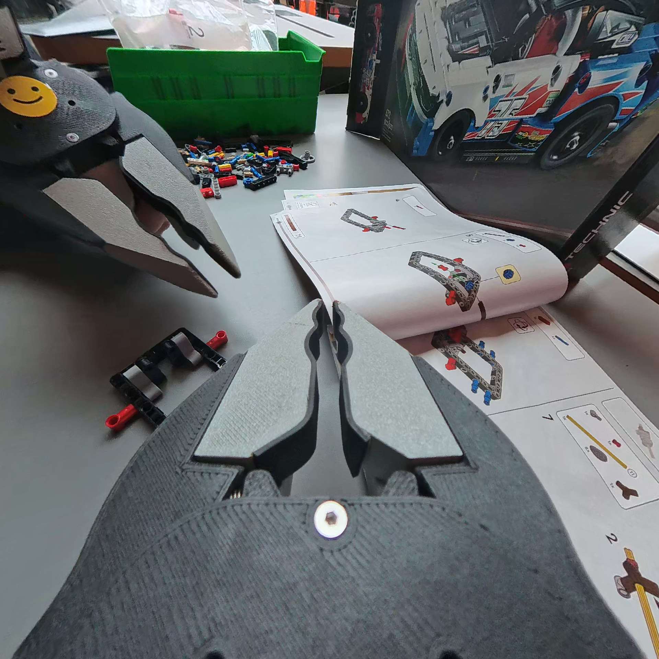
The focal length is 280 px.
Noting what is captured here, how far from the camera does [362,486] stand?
0.154m

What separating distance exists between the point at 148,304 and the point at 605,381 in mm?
353

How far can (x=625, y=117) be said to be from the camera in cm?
17.9

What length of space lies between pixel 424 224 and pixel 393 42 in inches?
11.96

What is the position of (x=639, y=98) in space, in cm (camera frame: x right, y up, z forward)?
(19.2, 14.3, 17.1)

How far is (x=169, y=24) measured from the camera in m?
0.395

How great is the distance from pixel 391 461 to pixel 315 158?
460 millimetres

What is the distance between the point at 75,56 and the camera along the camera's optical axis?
0.474 meters

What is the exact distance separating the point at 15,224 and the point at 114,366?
8.66 inches

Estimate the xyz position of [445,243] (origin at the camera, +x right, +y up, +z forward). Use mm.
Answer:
(102, 76, 244)

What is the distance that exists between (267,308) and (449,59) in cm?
35.0

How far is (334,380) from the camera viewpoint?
0.635 ft

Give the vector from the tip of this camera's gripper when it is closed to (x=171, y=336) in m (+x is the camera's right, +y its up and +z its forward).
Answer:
(-0.115, -0.019, 0.049)

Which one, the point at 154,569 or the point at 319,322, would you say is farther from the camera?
the point at 319,322

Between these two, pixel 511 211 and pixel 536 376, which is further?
pixel 511 211

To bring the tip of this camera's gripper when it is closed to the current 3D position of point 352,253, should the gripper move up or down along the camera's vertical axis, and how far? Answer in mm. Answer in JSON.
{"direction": "up", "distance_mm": 51}

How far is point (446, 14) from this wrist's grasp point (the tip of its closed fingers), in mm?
383

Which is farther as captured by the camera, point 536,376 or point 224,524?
point 536,376

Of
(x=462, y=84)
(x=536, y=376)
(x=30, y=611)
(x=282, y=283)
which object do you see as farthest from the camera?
(x=462, y=84)

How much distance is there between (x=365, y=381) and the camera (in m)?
0.086

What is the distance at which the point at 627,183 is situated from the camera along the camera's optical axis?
187mm

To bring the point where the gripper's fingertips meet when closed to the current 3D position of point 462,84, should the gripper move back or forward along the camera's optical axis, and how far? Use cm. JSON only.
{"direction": "forward", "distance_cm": 14.6}

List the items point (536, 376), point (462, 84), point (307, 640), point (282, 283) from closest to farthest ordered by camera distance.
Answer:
point (307, 640)
point (536, 376)
point (282, 283)
point (462, 84)

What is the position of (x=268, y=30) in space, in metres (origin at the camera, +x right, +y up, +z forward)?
(-0.110, 0.539, 0.498)

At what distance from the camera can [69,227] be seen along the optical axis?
0.152 m

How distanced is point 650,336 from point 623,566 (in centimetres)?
19.5

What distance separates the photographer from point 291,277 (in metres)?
0.255
